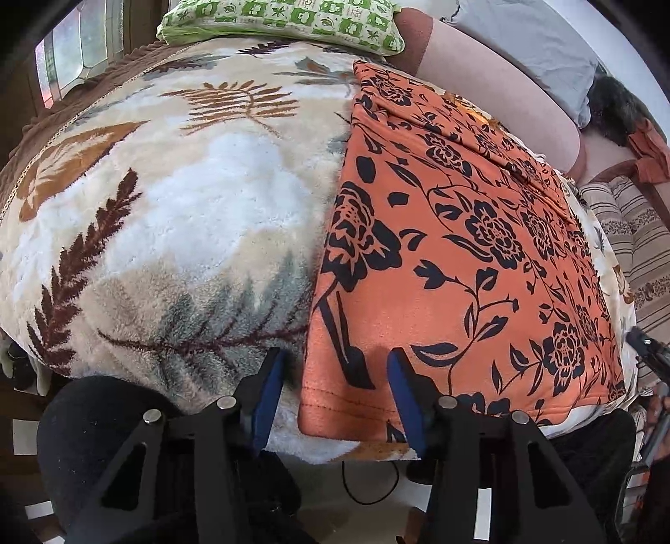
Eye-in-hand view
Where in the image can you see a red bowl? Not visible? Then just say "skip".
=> skip
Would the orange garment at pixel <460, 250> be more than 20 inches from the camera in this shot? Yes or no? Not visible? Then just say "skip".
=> No.
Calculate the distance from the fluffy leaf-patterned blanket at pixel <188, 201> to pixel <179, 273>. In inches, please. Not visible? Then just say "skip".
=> They're about 1.8 inches apart.
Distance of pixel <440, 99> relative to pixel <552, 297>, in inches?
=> 13.8 inches
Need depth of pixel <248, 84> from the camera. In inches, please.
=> It's about 8.6 inches away.
